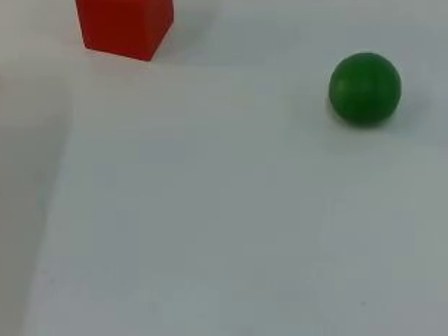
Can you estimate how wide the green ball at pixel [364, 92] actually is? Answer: 4.2 cm
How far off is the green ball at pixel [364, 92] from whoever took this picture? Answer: 51.4 cm
